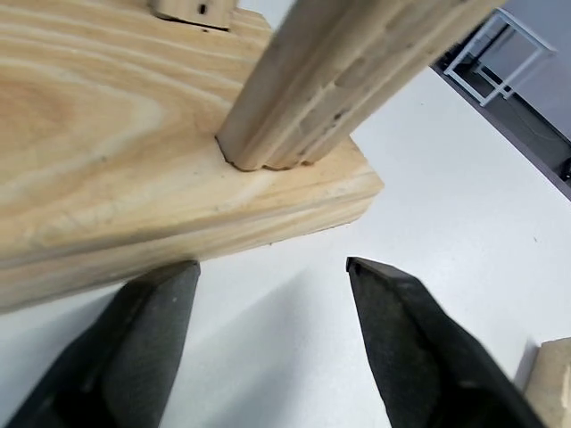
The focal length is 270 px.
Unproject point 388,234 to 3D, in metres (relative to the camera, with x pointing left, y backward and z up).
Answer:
(-0.059, -0.150, -0.001)

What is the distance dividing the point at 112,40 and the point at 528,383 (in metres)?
0.245

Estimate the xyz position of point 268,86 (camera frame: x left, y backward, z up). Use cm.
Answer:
(0.4, -7.3, 4.0)

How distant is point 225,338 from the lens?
9.5 centimetres

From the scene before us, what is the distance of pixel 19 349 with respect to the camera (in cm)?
7.4

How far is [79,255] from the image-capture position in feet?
0.229

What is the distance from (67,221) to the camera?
66 millimetres

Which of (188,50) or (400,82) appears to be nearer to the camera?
(400,82)

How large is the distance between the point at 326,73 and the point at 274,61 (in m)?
0.014

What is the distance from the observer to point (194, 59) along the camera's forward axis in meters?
0.122

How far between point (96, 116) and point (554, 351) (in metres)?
0.228

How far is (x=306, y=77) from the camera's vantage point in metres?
0.068

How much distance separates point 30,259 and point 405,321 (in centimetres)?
8.9

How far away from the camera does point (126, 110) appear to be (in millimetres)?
90

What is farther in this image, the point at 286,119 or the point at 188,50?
the point at 188,50

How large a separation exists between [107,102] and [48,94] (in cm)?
1.6

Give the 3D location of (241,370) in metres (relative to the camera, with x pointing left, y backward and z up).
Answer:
(0.014, -0.092, -0.046)

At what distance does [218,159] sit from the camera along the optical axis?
0.094 m

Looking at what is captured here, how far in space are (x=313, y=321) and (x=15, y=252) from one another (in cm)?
9.2

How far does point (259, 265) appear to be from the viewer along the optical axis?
0.113 metres
